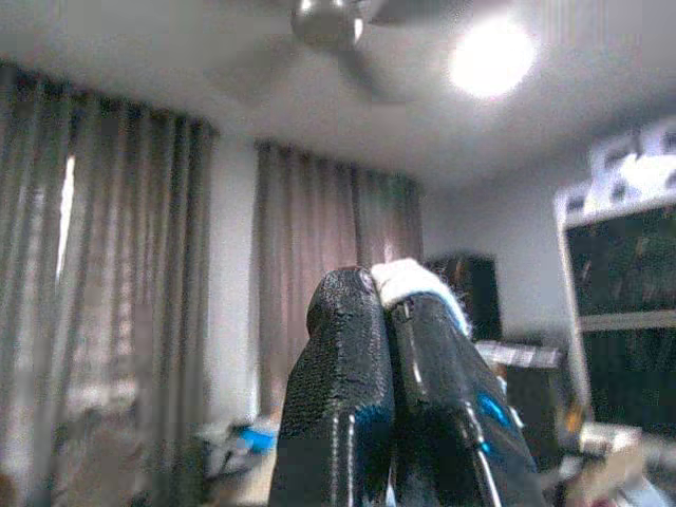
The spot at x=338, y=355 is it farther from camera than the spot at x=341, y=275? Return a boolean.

false

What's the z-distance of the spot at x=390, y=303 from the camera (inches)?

3 in

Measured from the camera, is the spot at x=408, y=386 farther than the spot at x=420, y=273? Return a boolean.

false

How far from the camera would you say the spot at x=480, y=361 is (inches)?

3 in

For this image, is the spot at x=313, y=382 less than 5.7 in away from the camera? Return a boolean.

true

